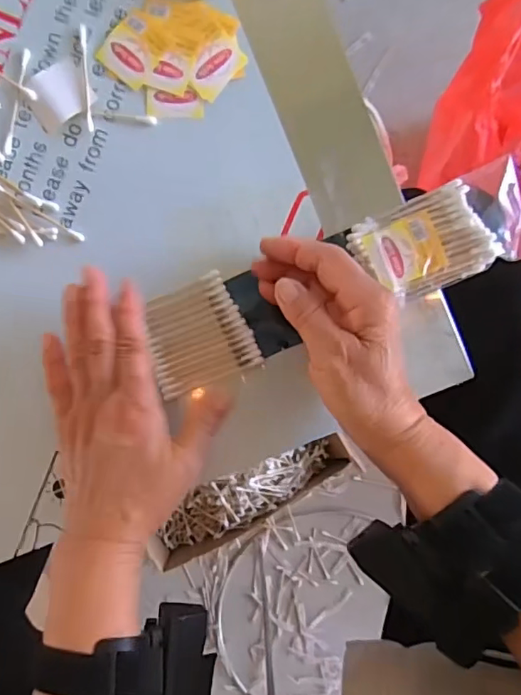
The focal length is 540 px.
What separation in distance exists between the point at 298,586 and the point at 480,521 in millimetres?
599

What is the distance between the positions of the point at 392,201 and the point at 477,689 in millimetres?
300

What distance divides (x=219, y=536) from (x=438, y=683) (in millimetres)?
503

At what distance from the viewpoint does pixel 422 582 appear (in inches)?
11.80

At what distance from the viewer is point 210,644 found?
811 mm

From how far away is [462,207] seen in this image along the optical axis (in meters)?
0.355

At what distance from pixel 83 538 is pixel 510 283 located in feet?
1.028

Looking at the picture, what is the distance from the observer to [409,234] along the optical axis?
0.356 metres

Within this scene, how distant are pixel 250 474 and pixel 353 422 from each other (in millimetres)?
466

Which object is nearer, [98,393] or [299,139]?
[98,393]

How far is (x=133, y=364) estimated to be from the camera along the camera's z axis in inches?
12.81

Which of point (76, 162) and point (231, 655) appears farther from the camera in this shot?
point (231, 655)

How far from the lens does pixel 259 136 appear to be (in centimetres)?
37.2

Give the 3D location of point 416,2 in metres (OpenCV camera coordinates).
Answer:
(0.231, -0.515, 0.847)

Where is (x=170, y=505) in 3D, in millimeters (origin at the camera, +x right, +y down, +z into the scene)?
(-54, 94, 309)

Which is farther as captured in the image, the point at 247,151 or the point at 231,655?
the point at 231,655

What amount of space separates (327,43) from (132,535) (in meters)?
0.342

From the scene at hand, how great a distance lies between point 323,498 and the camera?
814 mm

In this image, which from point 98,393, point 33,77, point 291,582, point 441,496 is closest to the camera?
point 441,496

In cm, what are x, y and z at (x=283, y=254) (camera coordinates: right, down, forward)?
(1.3, -5.7, 33.5)

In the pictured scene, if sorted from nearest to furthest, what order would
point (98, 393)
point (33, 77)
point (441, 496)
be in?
point (441, 496), point (98, 393), point (33, 77)

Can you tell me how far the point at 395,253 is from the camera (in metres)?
0.356

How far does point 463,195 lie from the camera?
1.174ft
